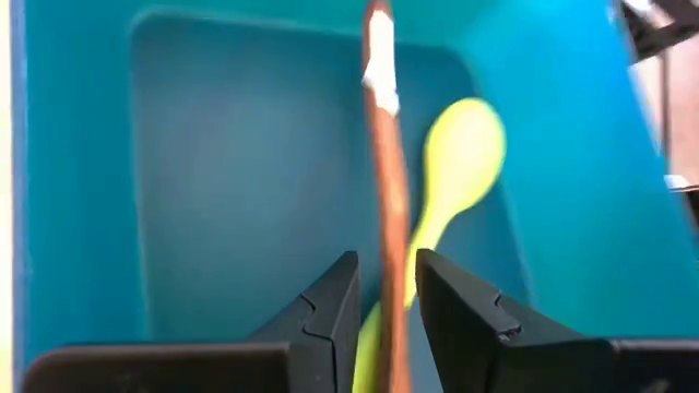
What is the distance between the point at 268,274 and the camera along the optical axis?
0.132 metres

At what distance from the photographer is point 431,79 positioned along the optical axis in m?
0.183

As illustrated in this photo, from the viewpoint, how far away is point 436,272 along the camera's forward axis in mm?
87

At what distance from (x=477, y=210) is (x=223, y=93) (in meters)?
0.127

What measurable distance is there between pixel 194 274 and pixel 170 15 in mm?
103

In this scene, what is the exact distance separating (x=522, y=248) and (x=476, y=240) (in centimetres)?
2.7

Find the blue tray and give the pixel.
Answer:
(218, 164)

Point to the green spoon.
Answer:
[464, 153]

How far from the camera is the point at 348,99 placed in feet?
0.539

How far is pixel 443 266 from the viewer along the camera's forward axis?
0.091 metres

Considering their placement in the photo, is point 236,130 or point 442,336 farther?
point 236,130

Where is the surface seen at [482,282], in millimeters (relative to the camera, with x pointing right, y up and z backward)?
(30, -19, -80)

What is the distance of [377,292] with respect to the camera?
0.142 meters

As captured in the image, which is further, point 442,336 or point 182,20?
point 182,20

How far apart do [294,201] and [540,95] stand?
0.121 m

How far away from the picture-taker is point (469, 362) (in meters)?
0.069

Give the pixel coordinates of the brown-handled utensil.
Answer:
(384, 164)

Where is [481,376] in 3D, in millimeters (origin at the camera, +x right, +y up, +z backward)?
(24, -32, -64)

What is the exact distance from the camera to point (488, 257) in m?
0.168

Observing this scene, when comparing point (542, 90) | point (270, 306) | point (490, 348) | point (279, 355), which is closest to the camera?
point (279, 355)
